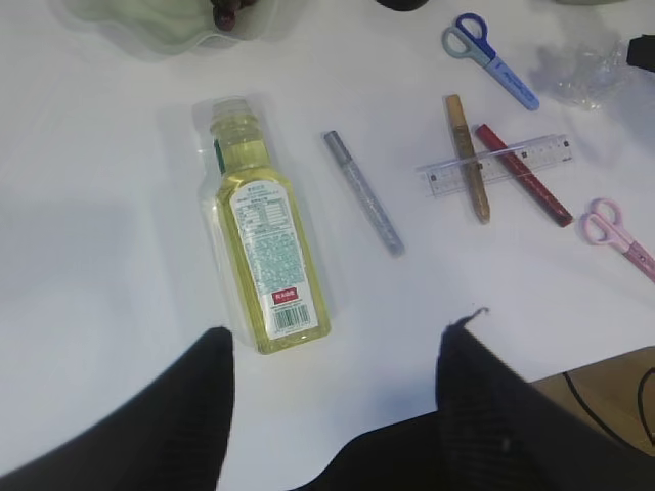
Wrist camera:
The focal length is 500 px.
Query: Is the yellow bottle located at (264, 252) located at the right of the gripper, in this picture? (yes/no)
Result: No.
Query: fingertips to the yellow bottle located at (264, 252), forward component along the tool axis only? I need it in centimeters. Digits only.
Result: 24.1
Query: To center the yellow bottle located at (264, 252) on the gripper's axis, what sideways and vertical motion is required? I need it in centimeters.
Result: left 5.2 and down 7.8
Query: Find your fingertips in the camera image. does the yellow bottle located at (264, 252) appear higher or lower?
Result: Higher.
